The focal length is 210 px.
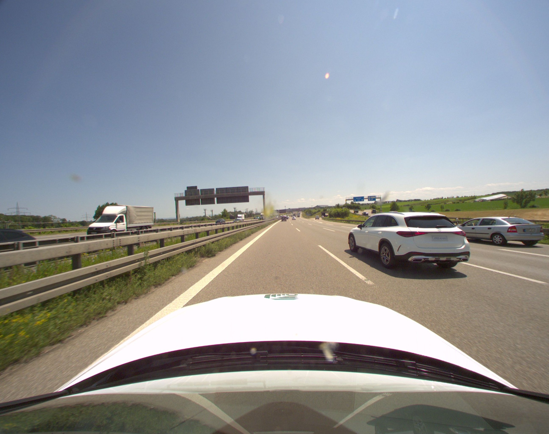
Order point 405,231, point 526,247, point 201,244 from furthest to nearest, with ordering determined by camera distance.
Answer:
point 526,247, point 201,244, point 405,231

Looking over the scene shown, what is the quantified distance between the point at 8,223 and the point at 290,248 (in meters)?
74.4

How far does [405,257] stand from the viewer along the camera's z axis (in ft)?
16.8

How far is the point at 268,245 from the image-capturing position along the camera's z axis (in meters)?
11.6

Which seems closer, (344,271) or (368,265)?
(344,271)

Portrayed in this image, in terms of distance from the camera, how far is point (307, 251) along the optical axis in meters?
9.18

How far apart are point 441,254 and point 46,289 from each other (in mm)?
6774

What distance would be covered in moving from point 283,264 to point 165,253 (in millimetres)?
3549

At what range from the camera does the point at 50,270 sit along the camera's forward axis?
4175 mm

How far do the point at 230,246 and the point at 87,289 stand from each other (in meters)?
7.66

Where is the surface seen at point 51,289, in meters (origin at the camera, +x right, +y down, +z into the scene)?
(-3.30, 1.05, 2.98)

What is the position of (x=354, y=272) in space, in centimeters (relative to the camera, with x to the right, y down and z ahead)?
(211, 155, 568)

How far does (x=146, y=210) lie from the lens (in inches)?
956

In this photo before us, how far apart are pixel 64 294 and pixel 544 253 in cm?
1455

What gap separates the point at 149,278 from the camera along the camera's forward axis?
4646 millimetres

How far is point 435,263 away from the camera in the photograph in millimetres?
4203

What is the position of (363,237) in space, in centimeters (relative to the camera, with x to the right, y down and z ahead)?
(326, 84, 790)

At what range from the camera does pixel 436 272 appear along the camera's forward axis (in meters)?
4.20

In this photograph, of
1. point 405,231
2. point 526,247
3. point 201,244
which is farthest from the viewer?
point 526,247

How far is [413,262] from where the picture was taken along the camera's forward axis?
4.78 metres

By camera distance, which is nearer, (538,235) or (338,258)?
(338,258)

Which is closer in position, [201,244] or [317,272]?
[317,272]

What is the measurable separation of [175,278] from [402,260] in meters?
5.84
